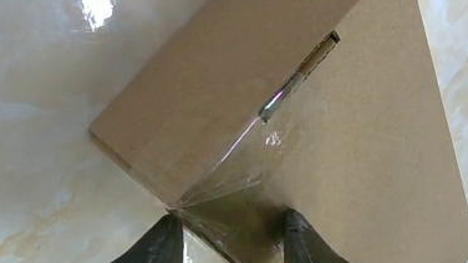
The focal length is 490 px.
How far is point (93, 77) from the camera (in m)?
0.145
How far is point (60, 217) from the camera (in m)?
0.156
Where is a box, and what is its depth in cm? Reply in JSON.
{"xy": [294, 94], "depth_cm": 12.4}
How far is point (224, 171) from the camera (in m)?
0.120
